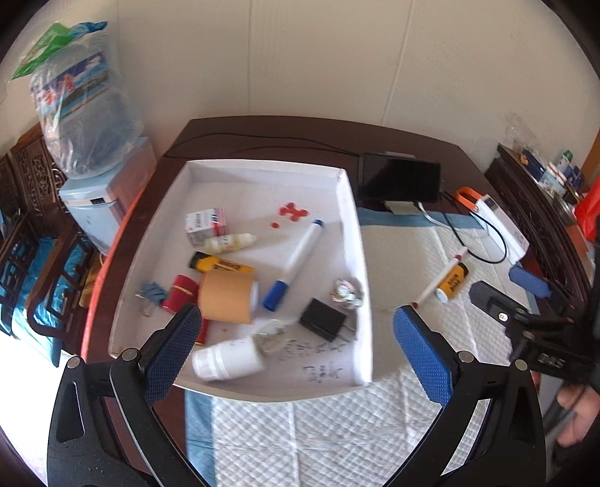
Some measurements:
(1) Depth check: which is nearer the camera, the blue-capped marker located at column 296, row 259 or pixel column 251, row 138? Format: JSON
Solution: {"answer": "blue-capped marker located at column 296, row 259"}
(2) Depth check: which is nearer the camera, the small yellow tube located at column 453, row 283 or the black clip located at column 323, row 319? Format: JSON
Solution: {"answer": "black clip"}
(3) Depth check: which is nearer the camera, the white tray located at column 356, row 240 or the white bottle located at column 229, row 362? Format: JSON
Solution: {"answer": "white bottle"}
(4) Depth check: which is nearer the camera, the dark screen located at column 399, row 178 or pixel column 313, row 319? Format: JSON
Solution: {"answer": "pixel column 313, row 319"}
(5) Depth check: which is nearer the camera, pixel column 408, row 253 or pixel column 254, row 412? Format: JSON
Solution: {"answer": "pixel column 254, row 412"}
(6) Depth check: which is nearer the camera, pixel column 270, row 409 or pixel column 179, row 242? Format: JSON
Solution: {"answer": "pixel column 270, row 409"}
